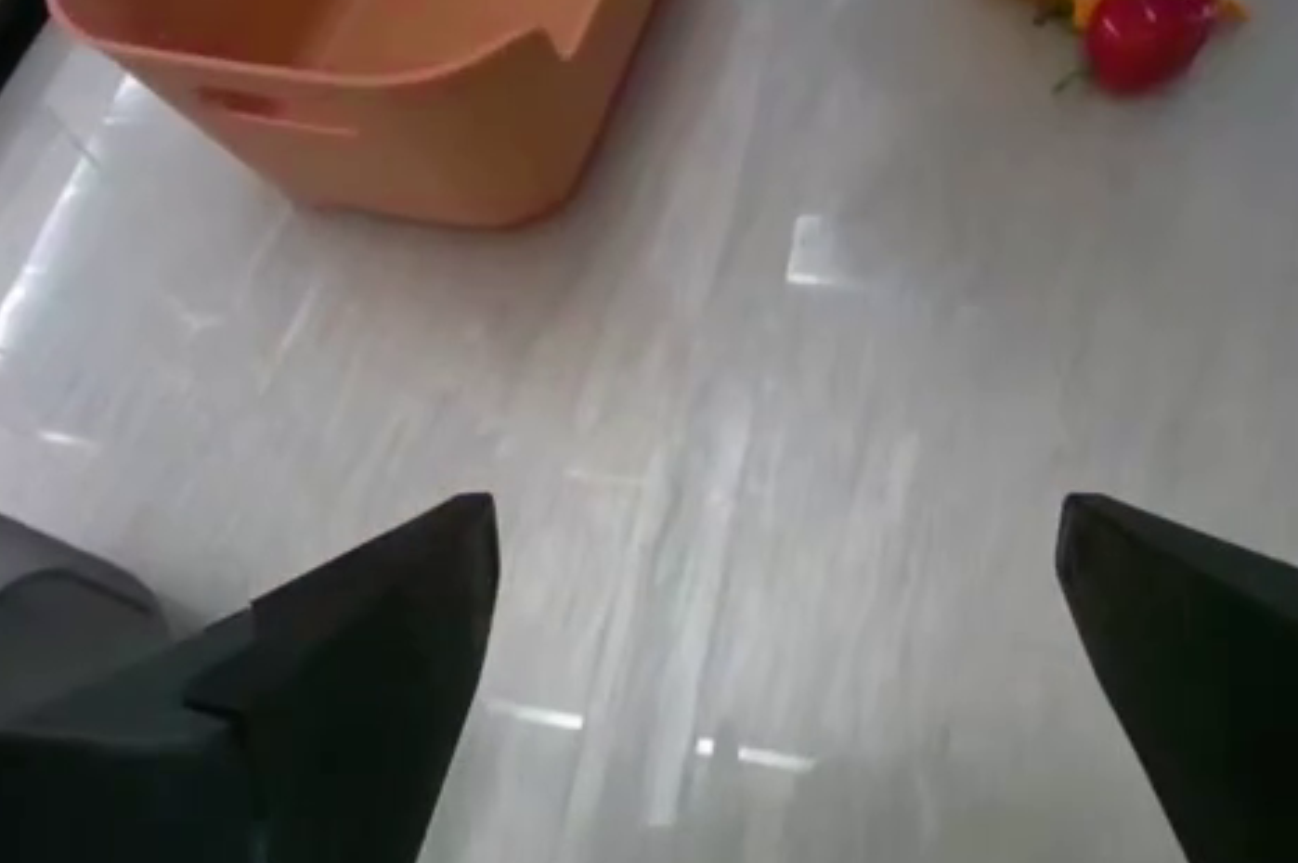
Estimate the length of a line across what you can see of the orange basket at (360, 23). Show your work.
True size ~ 14.1 cm
Edge pixels: (107, 55), (633, 55)
Size in pixels = 633 - 107 = 526 px
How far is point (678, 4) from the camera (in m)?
0.32
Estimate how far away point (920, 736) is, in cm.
20.6
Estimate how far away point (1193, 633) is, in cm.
8.2
